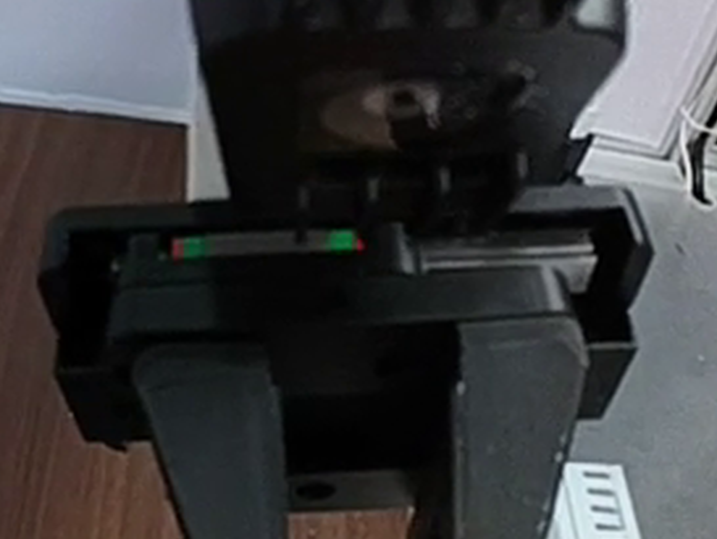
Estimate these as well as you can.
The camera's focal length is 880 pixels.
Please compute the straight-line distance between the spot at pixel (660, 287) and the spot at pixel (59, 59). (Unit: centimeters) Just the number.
47.5
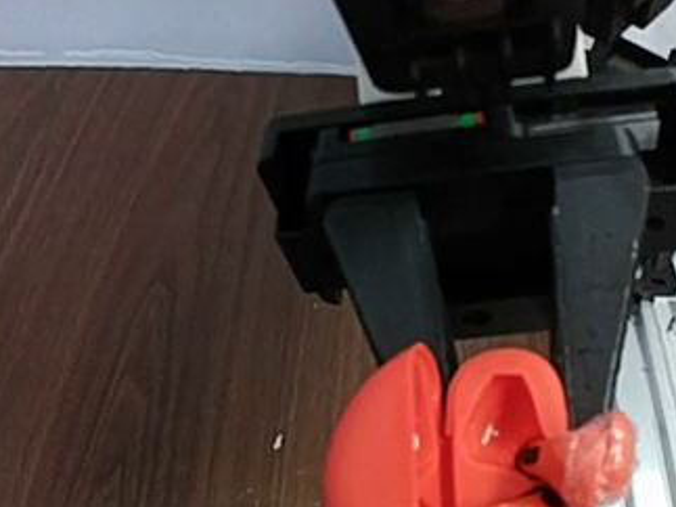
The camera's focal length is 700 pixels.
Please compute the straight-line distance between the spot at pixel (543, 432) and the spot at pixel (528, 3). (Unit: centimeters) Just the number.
6.9
